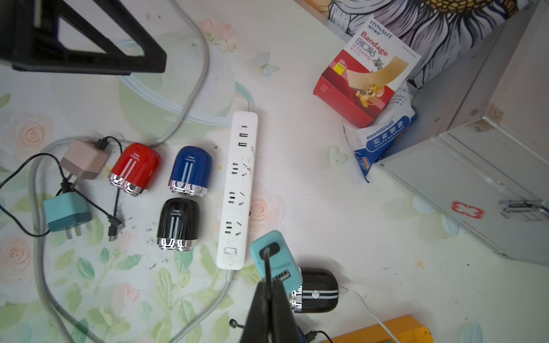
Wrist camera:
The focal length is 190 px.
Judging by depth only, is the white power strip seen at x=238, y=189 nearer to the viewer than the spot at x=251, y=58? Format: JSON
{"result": true}
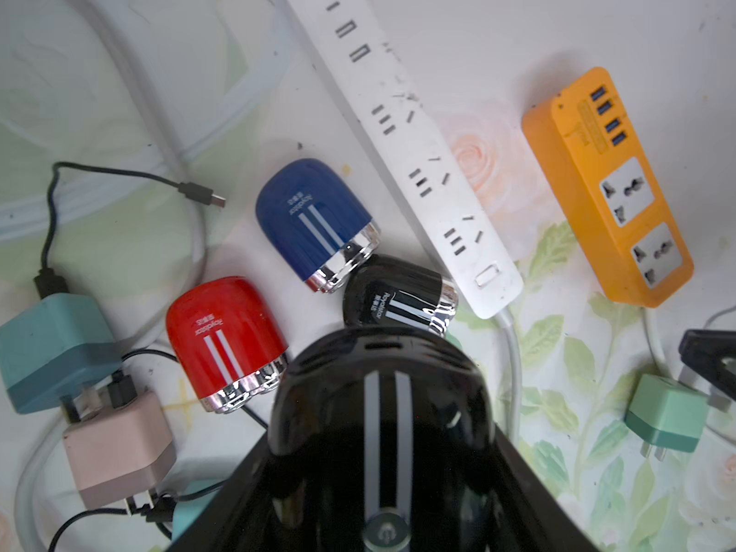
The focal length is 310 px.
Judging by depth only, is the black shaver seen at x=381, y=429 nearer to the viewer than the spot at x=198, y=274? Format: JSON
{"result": true}
